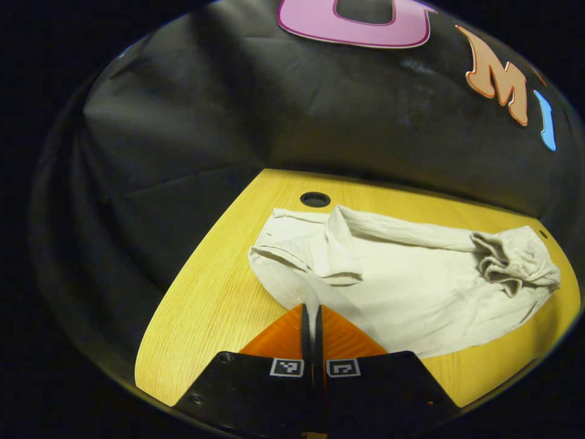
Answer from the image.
Prompt: what depth is point (208, 321) at
Use centimetres.
Response: 15 cm

Prompt: what depth is point (248, 168) at
Use centimetres.
Response: 43 cm

Prompt: what depth is point (362, 189) at
Use centimetres.
Response: 39 cm

Prompt: what depth is point (234, 150) at
Use centimetres.
Response: 39 cm

Prompt: what depth is point (273, 269) at
Use centimetres.
Response: 18 cm

Prompt: what depth is point (240, 157) at
Use centimetres.
Response: 41 cm

